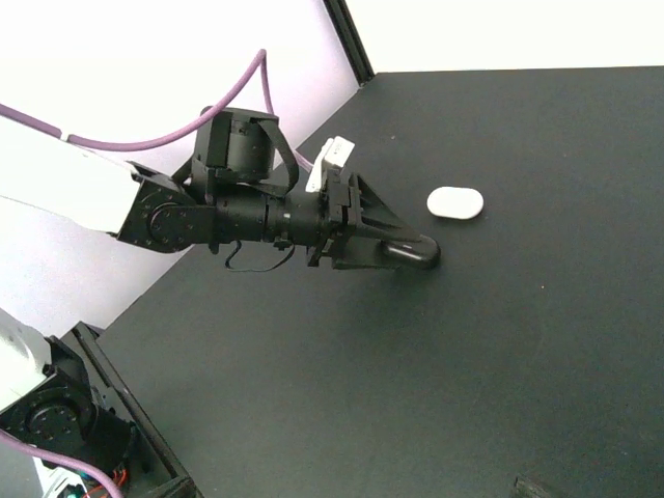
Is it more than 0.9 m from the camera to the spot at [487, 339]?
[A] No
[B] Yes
A
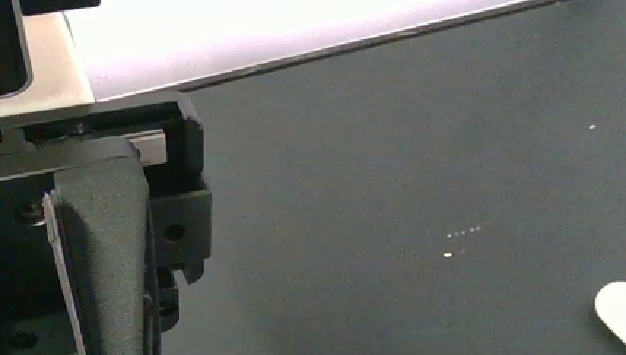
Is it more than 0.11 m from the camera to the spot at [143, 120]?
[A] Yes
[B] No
A
